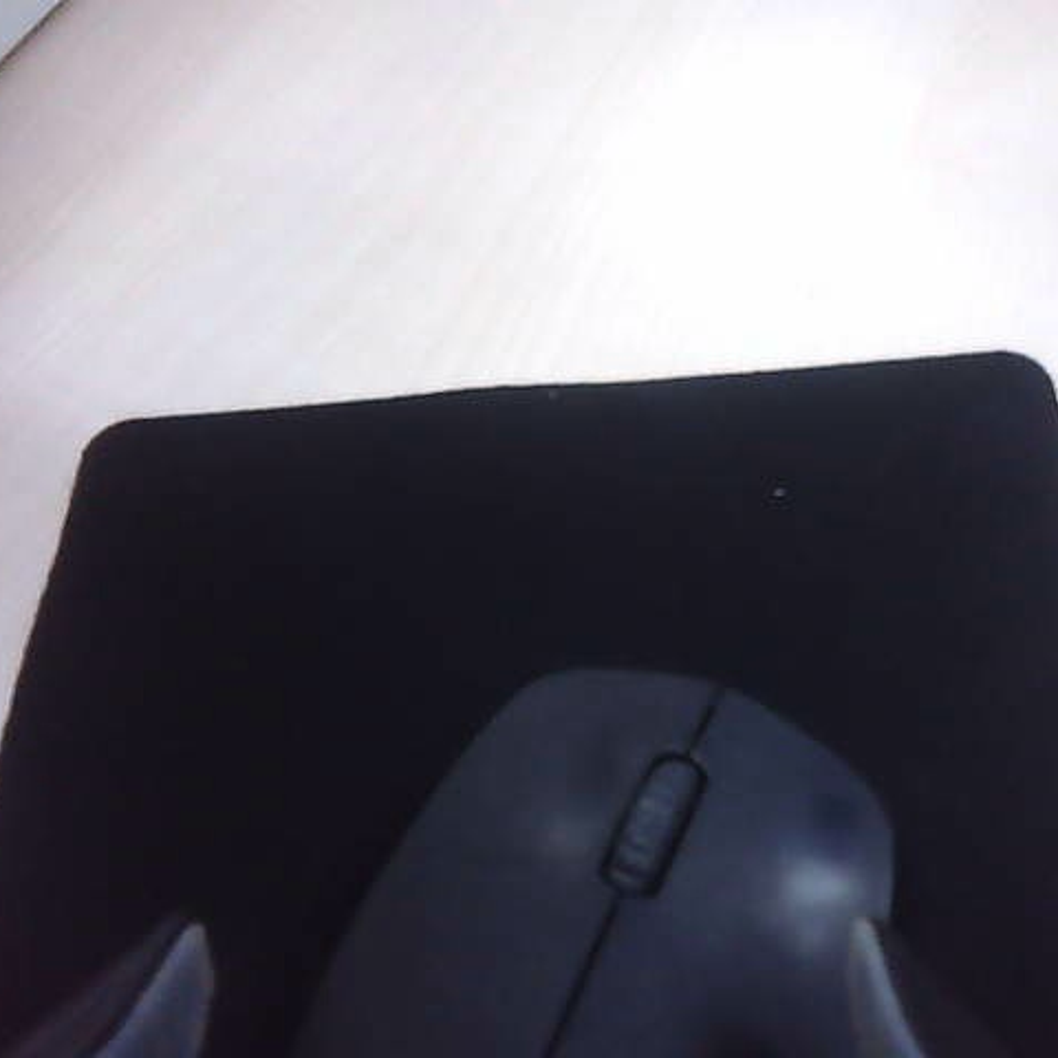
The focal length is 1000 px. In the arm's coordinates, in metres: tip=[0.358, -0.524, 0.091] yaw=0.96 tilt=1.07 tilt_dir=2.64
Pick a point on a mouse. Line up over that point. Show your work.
Mouse: at (642, 871)
Spot straight below the gripper: (613, 1003)
Error right in the picture ≈ 0.008 m
Error up in the picture ≈ 0.010 m
Picture right, in the arm's axes = (cos(yaw), sin(yaw)) = (cos(0.96), sin(0.96)) = (0.574, 0.819)
Picture up, in the arm's axes = (-sin(yaw), cos(yaw)) = (-0.819, 0.574)
Move = error right × picture right + error up × picture up = 0.008 × (0.574, 0.819) + 0.010 × (-0.819, 0.574) = (-0.004, 0.012) m
New position = tip + move = (0.358, -0.524) + (-0.004, 0.012) = (0.354, -0.512) m
Length of the move = √((-0.004)² + 0.012²) = 0.013 m
Lined up to begin with (within 0.02 m)? 0.013 < 0.02, so yes
